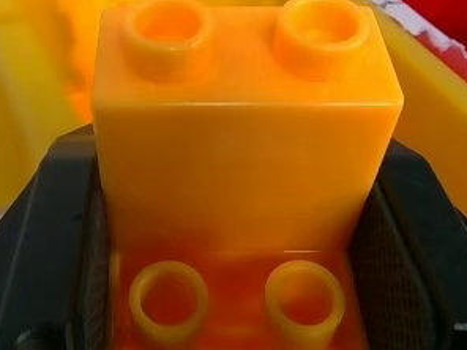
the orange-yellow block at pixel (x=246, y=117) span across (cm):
3
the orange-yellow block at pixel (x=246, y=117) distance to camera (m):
0.07
